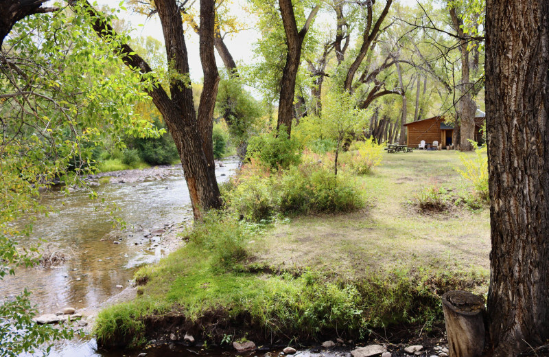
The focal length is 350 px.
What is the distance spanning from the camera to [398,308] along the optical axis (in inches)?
173

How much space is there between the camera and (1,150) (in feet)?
9.73

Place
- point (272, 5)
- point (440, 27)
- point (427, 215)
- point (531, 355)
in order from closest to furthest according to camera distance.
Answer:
point (531, 355) → point (427, 215) → point (272, 5) → point (440, 27)

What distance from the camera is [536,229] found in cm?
288

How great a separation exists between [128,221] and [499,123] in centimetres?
1096

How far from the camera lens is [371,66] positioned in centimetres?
2455

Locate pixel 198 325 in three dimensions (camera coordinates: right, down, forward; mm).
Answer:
(-987, 1907, 4562)

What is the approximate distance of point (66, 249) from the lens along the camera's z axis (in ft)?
28.1

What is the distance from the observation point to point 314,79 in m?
19.1

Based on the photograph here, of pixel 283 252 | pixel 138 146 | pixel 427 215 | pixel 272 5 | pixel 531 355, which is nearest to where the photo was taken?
pixel 531 355

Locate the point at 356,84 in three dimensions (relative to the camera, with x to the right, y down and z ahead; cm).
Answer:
(485, -558, 2073)

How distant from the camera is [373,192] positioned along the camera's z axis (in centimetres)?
962

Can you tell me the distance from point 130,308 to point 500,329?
4.31 meters

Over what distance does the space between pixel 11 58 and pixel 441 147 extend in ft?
103

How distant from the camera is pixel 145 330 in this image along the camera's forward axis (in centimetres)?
460

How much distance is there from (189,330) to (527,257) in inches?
151

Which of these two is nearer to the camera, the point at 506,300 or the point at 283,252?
the point at 506,300

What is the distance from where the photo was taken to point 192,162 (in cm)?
813

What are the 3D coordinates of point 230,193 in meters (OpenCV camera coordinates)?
(-1.09, 0.38, 8.63)

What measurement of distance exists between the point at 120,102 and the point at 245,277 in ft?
10.9

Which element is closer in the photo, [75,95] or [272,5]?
[75,95]

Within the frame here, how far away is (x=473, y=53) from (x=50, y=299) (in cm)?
2375

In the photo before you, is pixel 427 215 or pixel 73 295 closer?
pixel 73 295
